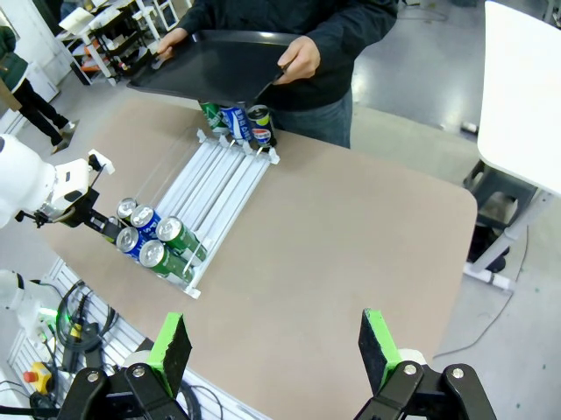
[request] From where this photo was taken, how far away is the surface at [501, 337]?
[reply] About 109.3 centimetres.
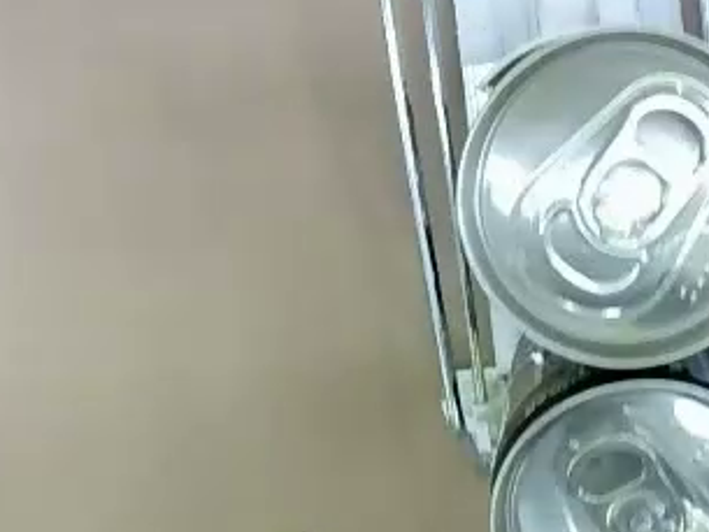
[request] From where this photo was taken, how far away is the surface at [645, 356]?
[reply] About 11.5 centimetres.
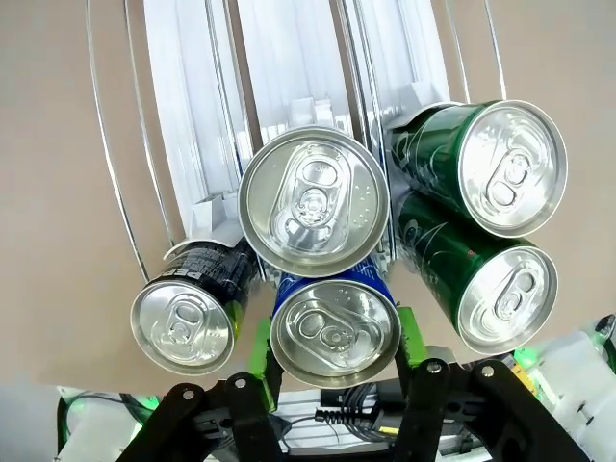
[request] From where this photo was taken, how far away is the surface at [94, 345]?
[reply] About 30.7 centimetres.
